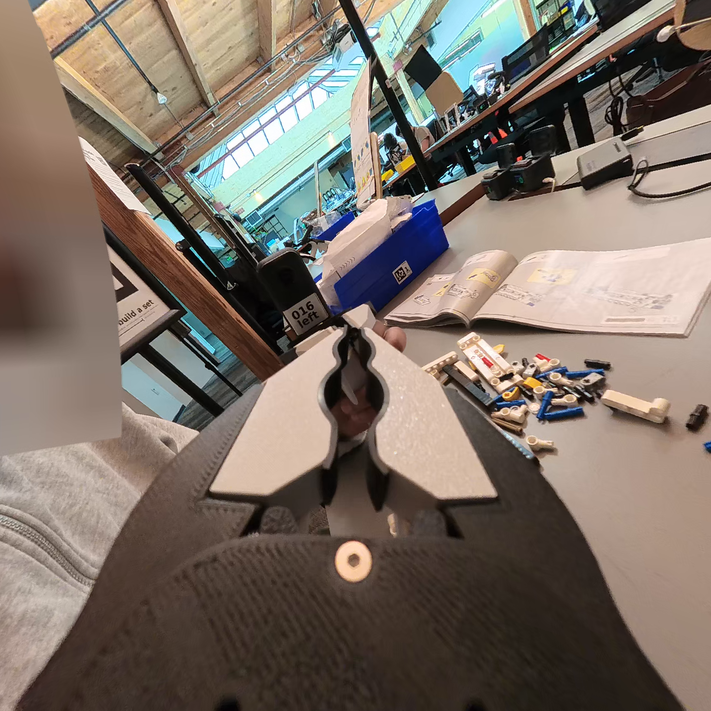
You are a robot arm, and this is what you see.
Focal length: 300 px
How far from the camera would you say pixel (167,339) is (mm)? About 4271 mm.
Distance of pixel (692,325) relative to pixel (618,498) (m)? About 0.147 m.
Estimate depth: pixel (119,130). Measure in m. About 3.993 m.
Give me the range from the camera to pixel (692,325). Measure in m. About 0.214 m.
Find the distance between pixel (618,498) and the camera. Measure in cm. About 16.7 cm.
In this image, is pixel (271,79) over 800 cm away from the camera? Nope.
